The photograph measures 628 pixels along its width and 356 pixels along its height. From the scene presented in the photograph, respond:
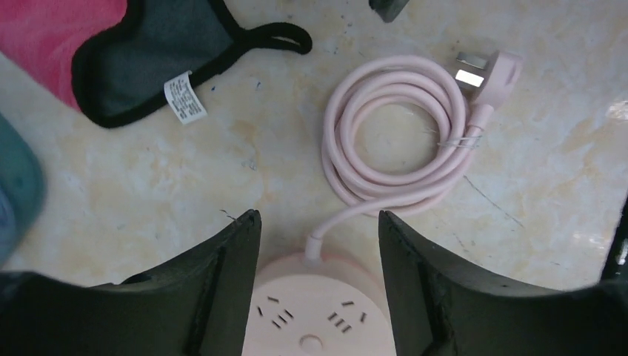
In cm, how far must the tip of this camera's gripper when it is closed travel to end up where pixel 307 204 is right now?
9.0

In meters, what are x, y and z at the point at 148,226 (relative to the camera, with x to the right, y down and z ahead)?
(-0.134, 0.038, 0.250)

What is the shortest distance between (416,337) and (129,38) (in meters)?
0.26

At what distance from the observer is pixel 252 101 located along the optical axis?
235 millimetres

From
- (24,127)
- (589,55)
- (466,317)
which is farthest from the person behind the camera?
(24,127)

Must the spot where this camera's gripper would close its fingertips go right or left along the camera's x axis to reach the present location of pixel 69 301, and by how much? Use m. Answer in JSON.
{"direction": "left", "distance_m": 0.033}

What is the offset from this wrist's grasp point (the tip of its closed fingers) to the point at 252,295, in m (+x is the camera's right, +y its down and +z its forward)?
(-0.043, 0.056, 0.057)

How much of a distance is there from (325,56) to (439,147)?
0.10 metres

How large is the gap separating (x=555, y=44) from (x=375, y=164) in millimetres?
145

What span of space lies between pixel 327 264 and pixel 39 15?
25.8 cm

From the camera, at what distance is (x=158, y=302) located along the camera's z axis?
0.198 feet

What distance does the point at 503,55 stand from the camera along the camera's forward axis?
0.19 m

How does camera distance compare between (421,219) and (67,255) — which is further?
(67,255)

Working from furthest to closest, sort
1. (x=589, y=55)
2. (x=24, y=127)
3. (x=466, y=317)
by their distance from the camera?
(x=24, y=127)
(x=589, y=55)
(x=466, y=317)

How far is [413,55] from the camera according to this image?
0.20 meters

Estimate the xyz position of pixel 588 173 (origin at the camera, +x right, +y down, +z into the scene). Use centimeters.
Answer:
(18.9, -0.3, 22.2)

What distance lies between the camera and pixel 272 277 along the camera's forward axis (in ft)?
0.68

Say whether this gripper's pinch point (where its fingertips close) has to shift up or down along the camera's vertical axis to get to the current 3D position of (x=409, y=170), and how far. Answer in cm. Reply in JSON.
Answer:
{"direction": "up", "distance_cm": 2.4}

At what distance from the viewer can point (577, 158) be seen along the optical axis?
0.22m

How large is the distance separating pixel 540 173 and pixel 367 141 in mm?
125

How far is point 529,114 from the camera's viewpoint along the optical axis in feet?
0.73

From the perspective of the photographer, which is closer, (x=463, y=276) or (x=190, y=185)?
(x=463, y=276)

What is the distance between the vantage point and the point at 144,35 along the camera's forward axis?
227mm

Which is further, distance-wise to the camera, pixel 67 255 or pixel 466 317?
pixel 67 255

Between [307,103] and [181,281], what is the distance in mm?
179

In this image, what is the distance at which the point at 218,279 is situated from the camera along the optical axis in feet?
0.31

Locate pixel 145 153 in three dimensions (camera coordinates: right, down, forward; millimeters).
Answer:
(-134, -19, 244)
